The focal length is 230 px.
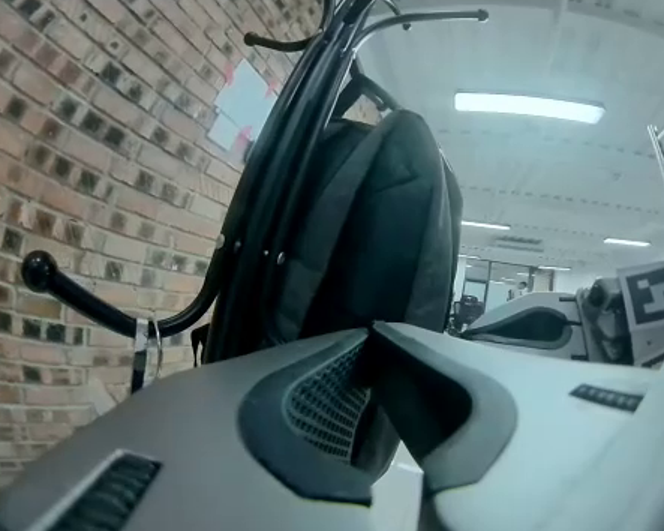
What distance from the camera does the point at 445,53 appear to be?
108.6 cm

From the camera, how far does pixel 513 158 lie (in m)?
1.949

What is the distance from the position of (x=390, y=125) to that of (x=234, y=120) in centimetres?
66.4

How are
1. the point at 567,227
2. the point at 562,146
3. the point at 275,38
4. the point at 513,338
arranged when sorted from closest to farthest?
the point at 513,338
the point at 275,38
the point at 562,146
the point at 567,227

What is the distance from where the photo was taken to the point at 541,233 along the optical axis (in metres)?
3.135

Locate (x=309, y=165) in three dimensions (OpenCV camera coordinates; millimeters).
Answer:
(-22, -87, 186)

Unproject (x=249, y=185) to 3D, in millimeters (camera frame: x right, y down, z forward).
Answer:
(-66, -60, 166)

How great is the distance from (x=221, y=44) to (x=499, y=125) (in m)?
2.418

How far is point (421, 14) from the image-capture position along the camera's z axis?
0.172 meters

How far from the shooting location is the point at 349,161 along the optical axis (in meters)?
0.190

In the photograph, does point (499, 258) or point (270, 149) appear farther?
point (499, 258)

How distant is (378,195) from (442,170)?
0.210 feet

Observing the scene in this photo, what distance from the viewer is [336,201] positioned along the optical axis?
0.604ft

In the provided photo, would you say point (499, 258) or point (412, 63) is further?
point (499, 258)

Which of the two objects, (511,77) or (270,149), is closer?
(270,149)

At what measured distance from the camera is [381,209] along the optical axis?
0.176m

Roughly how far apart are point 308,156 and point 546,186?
3709 millimetres

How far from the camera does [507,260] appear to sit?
11.572 feet

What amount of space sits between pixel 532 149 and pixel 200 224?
9.872 ft

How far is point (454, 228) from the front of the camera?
0.629 ft

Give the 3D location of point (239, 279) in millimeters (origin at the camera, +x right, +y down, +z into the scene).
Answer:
(-70, 12, 172)

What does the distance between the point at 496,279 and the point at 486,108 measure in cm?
353.9

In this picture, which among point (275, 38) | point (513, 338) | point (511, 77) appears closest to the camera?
point (513, 338)
